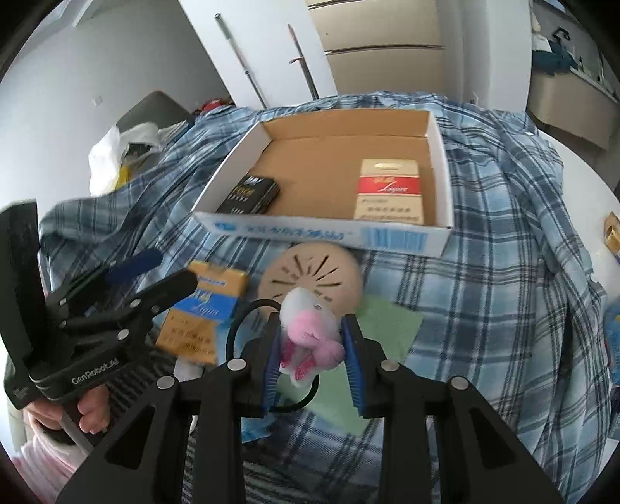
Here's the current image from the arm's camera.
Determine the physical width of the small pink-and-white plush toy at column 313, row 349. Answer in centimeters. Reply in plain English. It measures about 2.7 cm.
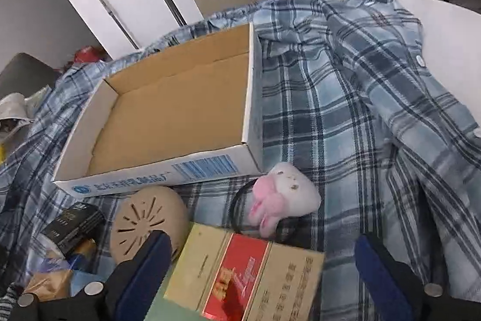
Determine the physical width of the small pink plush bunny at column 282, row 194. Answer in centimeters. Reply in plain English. It measures about 3.2 cm.
